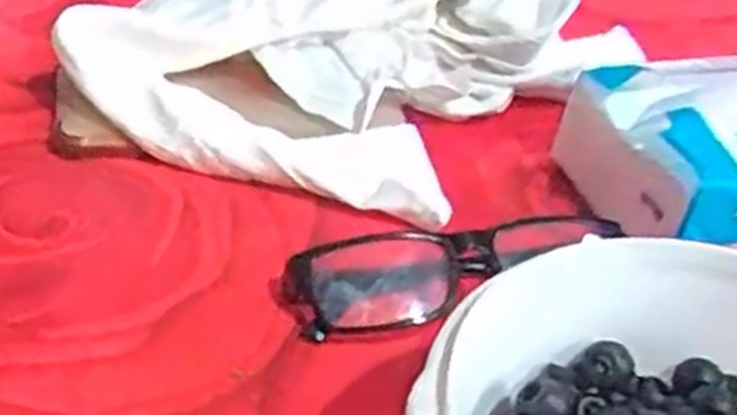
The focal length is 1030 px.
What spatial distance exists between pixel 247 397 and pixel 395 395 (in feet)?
0.167

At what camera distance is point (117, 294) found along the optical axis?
0.378m

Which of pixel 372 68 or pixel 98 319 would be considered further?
pixel 372 68

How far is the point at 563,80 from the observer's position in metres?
0.534

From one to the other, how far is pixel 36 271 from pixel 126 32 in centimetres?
13.1

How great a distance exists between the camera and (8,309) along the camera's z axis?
0.362m

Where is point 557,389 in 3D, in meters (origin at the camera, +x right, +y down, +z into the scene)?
(0.057, 0.055, 0.327)

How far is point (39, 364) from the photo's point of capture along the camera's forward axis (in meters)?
0.345

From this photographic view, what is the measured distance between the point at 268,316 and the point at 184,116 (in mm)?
111

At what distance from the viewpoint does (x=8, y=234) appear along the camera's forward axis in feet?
1.283

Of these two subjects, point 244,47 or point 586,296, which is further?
point 244,47

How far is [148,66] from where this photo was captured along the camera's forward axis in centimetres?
45.4

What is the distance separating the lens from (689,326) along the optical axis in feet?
1.137

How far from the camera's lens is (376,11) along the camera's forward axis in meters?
0.501

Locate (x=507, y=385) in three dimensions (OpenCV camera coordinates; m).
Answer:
(0.044, 0.056, 0.339)

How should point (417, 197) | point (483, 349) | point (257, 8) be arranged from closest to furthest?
point (483, 349), point (417, 197), point (257, 8)

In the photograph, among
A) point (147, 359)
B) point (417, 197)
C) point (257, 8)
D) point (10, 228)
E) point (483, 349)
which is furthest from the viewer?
point (257, 8)

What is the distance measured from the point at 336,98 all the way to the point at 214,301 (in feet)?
0.474

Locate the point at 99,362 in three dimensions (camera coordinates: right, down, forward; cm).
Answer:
(-9.2, 5.3, 35.2)

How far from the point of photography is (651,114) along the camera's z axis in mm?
453

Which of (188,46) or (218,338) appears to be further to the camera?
(188,46)

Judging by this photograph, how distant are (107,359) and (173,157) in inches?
4.82

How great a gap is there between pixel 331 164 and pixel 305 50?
77 millimetres
